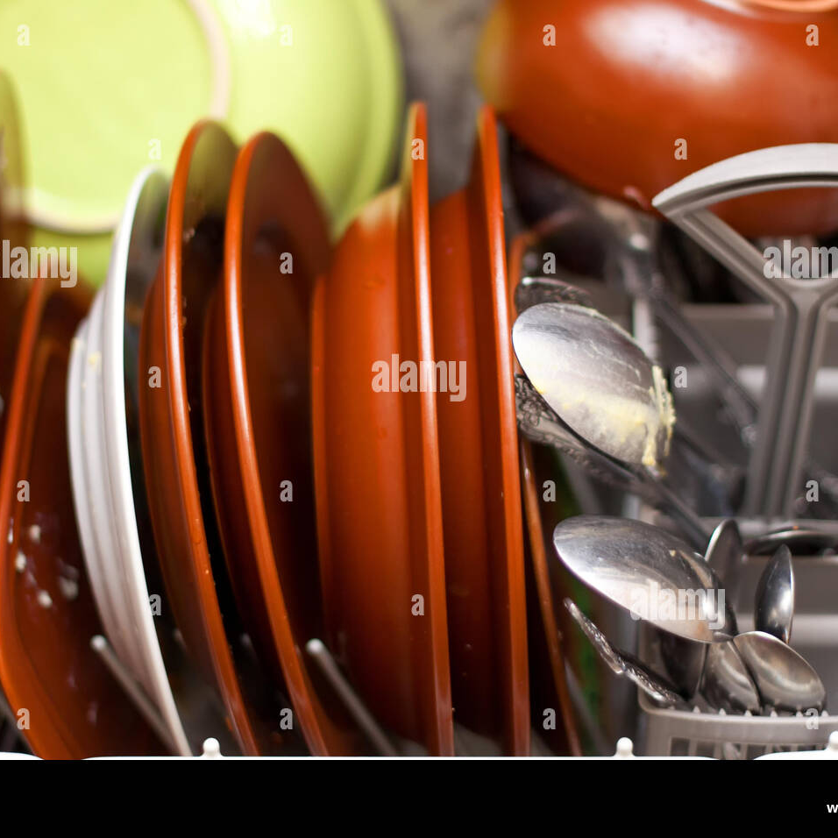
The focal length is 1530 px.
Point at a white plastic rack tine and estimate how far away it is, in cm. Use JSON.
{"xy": [131, 686], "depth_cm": 50.1}
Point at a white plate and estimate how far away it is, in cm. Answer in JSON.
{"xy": [112, 450], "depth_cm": 43.1}
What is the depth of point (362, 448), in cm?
45.2
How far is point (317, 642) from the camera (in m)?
0.49
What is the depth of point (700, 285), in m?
0.60
